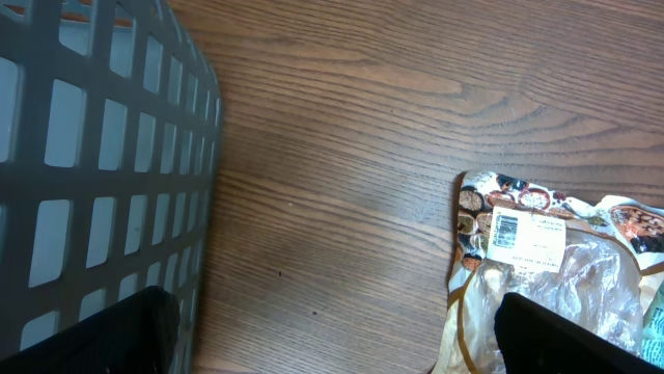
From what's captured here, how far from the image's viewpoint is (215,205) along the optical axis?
0.299 metres

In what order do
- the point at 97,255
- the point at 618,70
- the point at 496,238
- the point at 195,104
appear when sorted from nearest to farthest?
1. the point at 97,255
2. the point at 195,104
3. the point at 496,238
4. the point at 618,70

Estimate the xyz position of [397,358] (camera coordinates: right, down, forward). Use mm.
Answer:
(55, 146, 288)

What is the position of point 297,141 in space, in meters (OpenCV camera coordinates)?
(-0.032, -0.041, 0.294)

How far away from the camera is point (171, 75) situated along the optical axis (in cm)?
18.1

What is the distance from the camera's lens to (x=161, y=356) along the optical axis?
3.65 inches

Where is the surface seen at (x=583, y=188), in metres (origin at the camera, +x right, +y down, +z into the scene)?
(0.210, 0.000, 0.280)

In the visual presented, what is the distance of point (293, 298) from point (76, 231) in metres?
0.201

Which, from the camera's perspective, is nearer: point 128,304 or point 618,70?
point 128,304

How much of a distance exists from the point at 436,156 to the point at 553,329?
22.6cm

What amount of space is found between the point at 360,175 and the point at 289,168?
6.2 cm

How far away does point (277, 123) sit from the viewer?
296 mm

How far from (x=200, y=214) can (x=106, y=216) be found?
0.128m

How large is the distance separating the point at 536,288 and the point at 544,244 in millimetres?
33

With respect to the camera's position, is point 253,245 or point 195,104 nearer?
point 195,104

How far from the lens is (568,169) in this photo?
11.07 inches

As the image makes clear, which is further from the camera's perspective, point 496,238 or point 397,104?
point 397,104

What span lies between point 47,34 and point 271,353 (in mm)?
276

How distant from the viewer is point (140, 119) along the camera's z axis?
154mm

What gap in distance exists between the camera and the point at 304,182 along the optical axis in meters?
0.294

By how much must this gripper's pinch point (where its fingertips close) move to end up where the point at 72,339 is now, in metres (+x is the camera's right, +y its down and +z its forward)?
(-0.049, -0.005, -0.032)

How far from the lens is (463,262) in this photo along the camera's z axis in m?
0.271

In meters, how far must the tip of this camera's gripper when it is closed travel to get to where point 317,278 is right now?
0.203

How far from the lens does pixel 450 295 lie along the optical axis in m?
0.281

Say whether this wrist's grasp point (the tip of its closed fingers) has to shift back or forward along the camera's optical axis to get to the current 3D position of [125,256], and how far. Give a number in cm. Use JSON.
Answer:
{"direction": "forward", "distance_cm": 5.7}

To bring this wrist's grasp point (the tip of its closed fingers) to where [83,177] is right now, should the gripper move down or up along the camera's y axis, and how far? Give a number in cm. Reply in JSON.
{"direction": "up", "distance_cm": 3.8}

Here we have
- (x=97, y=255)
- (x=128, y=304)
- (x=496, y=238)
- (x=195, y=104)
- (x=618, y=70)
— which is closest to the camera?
(x=128, y=304)
